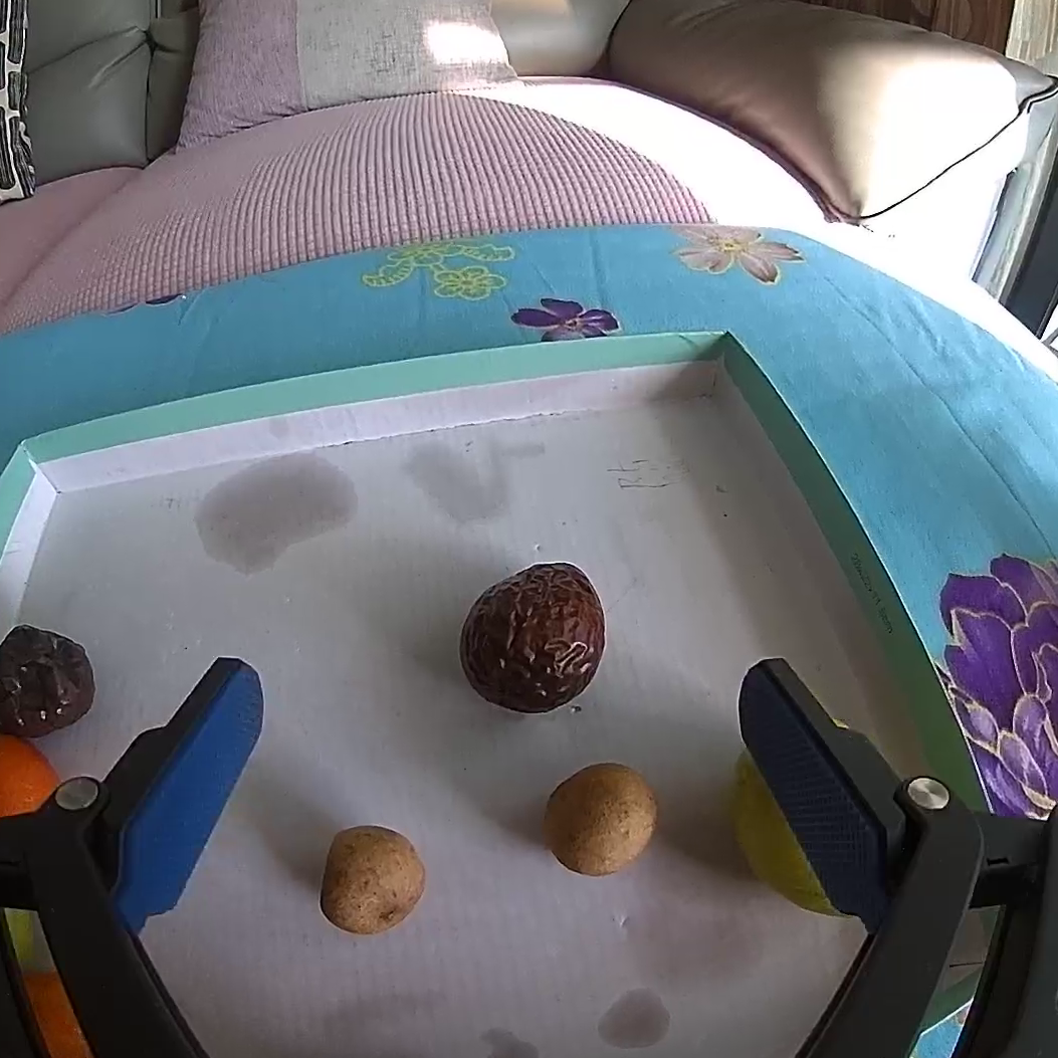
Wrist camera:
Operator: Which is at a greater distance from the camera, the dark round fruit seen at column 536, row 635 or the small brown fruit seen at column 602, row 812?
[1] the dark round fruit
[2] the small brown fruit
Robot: 1
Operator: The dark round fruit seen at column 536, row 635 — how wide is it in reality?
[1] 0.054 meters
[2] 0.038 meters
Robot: 2
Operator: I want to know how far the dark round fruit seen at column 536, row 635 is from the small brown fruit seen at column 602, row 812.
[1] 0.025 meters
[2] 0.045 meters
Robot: 2
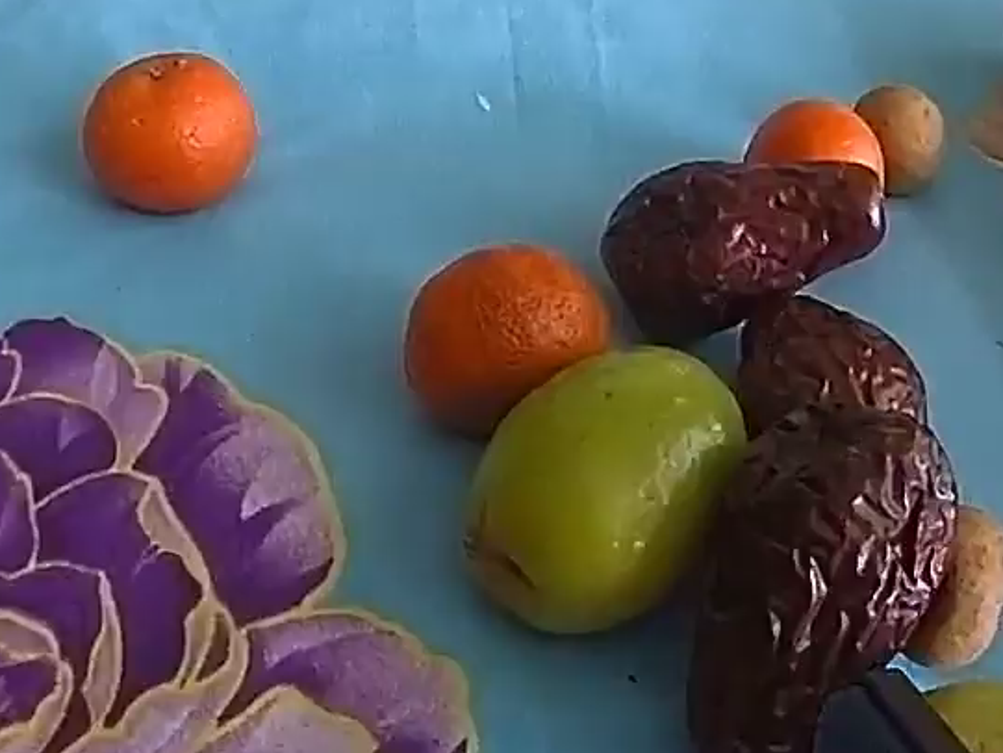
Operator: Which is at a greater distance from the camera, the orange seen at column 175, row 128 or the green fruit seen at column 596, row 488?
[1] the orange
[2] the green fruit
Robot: 1
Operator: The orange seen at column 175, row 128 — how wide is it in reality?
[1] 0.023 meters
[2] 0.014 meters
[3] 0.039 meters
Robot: 3
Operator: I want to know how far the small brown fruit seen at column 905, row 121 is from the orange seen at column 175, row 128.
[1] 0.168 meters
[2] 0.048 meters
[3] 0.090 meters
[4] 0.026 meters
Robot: 1
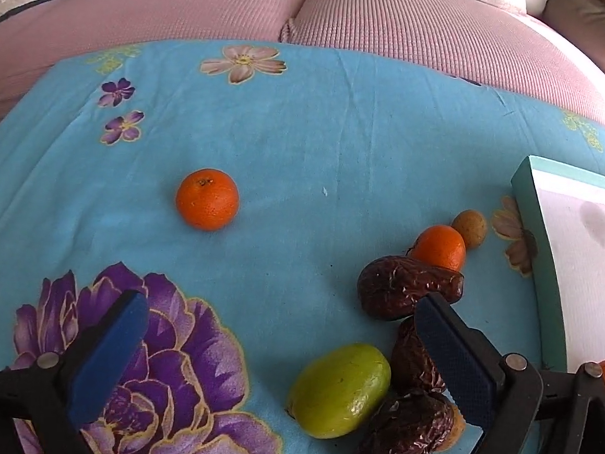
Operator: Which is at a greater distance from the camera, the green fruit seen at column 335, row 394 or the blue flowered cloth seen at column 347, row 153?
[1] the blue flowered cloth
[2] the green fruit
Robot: 1
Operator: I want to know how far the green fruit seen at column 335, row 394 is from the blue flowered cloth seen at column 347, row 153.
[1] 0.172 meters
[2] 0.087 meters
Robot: 1
